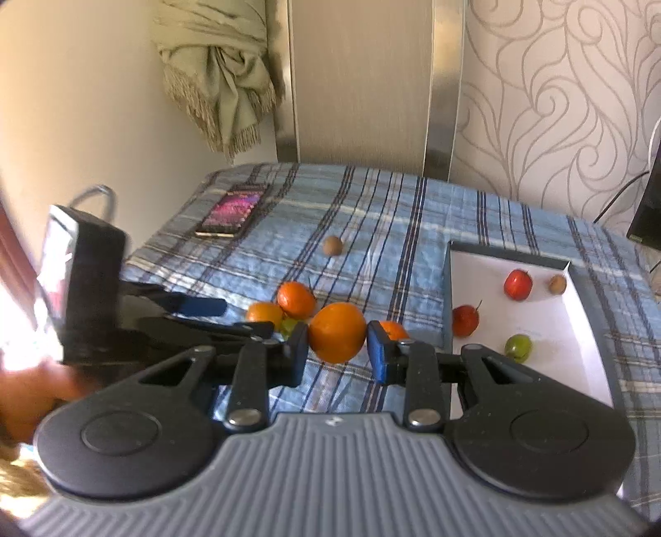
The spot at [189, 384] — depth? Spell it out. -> six centimetres
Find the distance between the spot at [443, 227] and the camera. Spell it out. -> forty-three centimetres
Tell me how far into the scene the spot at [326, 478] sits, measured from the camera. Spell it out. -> four centimetres
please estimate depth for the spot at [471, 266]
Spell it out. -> thirty-four centimetres
